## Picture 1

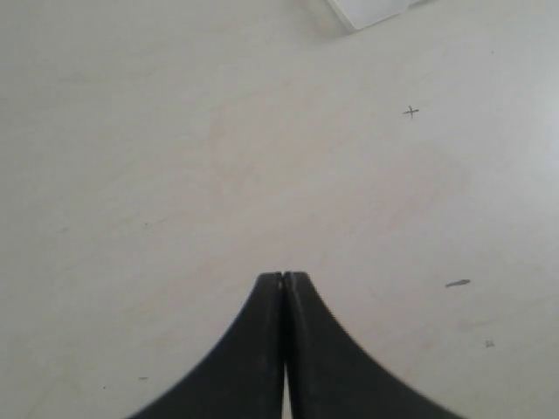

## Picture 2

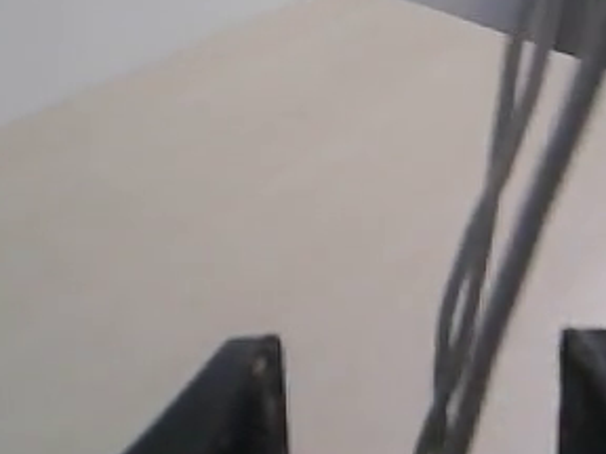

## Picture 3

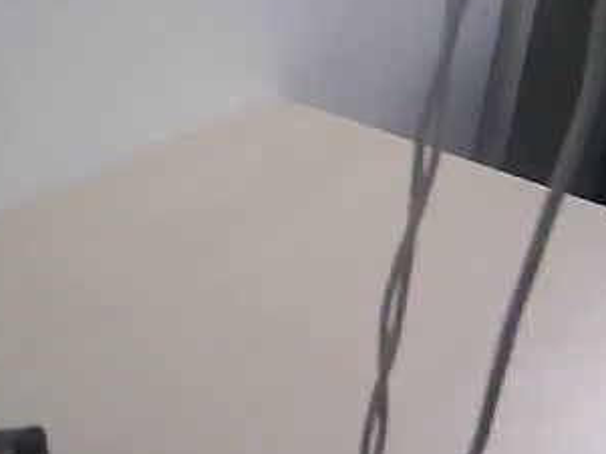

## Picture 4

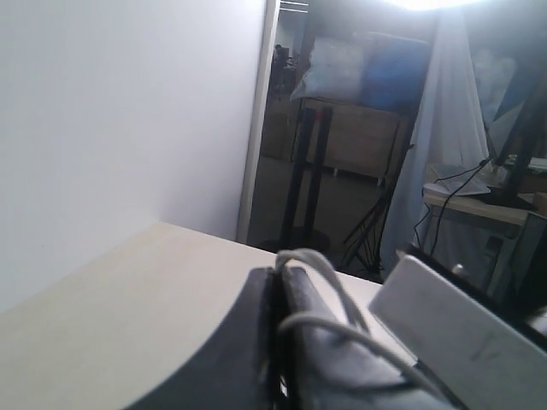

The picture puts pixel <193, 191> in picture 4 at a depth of 44.3 in.
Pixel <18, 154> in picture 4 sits 22.4 in from the camera.
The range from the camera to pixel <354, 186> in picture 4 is 161.6 in.
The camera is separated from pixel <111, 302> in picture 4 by 26.7 in.
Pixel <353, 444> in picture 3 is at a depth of 21.1 in.
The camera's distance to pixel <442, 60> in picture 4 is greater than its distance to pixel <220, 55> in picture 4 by 39.0 in.
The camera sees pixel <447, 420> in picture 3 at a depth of 22.1 in.
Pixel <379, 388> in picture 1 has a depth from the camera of 2.6 in.
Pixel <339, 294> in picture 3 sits 26.3 in from the camera.
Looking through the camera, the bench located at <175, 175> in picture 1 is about 9.5 in away.
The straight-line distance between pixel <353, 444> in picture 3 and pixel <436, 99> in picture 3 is 30.6 in.
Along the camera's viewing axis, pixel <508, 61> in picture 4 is 82.6 in out.
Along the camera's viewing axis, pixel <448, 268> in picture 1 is 9.3 in out.
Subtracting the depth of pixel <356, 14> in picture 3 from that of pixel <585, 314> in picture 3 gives -14.8 in.
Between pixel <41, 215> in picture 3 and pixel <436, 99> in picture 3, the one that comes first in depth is pixel <41, 215> in picture 3.
